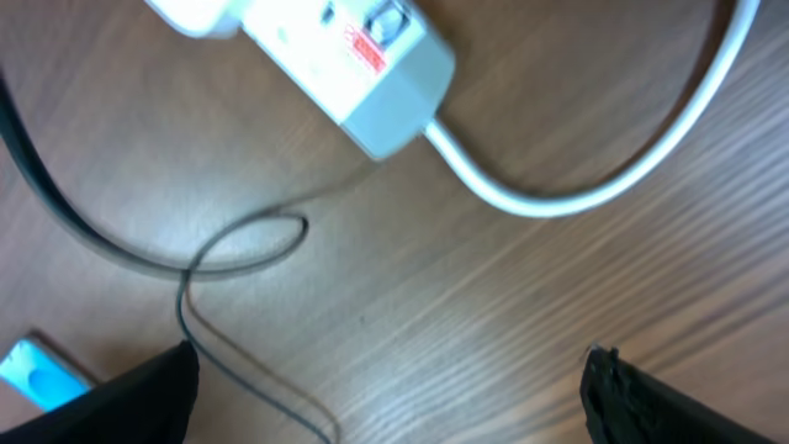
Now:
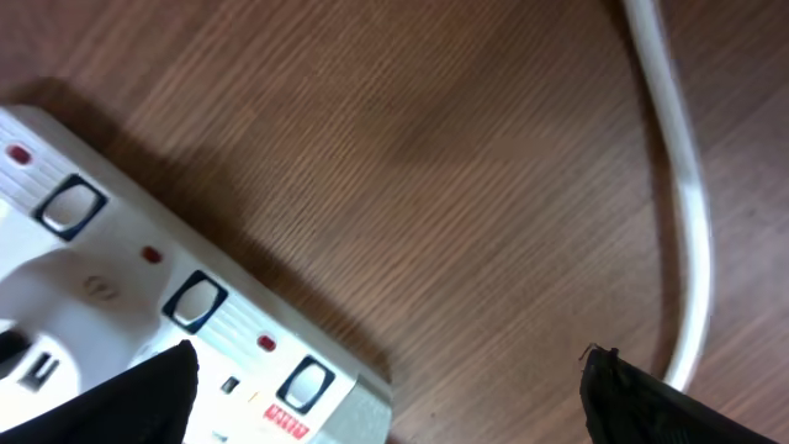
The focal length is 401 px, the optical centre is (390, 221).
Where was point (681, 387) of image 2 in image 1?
[722, 79]
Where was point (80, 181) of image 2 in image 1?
out of view
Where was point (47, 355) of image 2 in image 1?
out of view
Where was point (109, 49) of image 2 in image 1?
out of view
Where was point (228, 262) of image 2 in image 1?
out of view
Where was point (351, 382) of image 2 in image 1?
[424, 29]
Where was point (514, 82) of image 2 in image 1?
out of view
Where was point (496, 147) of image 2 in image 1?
out of view
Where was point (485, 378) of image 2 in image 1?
[537, 59]
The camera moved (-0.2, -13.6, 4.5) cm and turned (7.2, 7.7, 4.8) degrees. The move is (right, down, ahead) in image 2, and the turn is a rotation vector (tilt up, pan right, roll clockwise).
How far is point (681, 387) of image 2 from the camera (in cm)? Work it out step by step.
In image 1: (722, 79)
Lens distortion: small
Without the rotation = (722, 79) rotated by (-7.2, -7.7, -4.8) degrees = (621, 122)
Parallax in y = 122 - 387 = -265 px
Pixels from centre = 122 - 221 = -99 px
Depth = (focal length * move down - pixels from centre * move ahead) / parallax = (401 * (-13.6) - (-99) * 4.5) / (-265) = (-5453.6 - (-445.5)) / (-265) = -5008.1 / (-265) = 18.9 cm
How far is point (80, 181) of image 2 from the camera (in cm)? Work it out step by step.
In image 1: out of view, so can't triangulate
Estimated depth ≈ 14.1 cm
